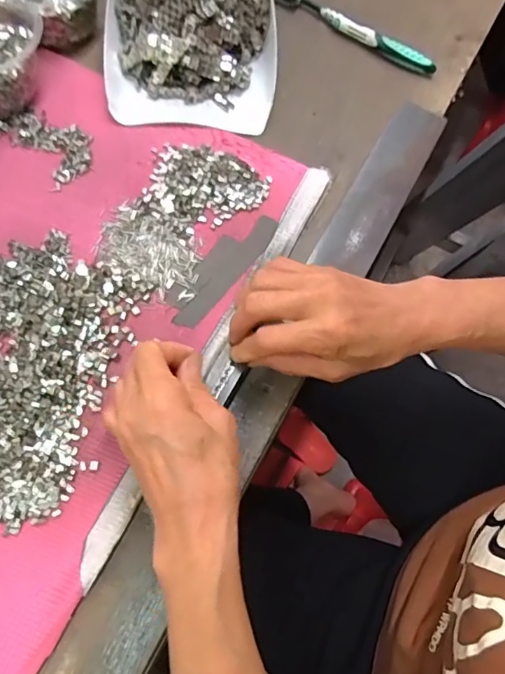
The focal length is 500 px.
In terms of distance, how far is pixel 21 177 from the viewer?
0.445 meters

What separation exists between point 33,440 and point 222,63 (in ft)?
1.228

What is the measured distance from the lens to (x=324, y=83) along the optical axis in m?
0.523

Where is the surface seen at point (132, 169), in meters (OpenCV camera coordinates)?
(-0.107, -0.146, 0.457)

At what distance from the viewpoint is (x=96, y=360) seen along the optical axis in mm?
380

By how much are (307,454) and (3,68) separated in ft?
2.724

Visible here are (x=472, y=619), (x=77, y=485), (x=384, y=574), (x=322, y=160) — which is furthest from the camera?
(x=384, y=574)

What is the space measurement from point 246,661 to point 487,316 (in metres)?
0.268

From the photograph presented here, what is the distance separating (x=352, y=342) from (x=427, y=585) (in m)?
0.228

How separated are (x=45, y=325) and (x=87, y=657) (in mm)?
233

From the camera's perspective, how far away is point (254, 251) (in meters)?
0.433

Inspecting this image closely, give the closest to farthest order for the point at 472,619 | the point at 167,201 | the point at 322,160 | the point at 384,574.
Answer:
the point at 472,619, the point at 167,201, the point at 322,160, the point at 384,574

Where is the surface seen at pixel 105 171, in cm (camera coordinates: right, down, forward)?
(-12.9, -14.4, 45.3)

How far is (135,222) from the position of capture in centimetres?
42.9

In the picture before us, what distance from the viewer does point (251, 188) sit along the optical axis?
1.467 feet

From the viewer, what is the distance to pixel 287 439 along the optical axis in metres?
1.063

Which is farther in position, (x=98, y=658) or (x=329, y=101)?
(x=329, y=101)

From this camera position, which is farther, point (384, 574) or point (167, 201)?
point (384, 574)

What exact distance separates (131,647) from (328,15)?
59.8cm

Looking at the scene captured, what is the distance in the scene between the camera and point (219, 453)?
0.943 ft

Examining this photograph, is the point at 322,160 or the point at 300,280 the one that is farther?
the point at 322,160

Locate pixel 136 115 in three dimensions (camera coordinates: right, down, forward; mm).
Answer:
(-106, -200, 475)

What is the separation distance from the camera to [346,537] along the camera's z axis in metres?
0.586
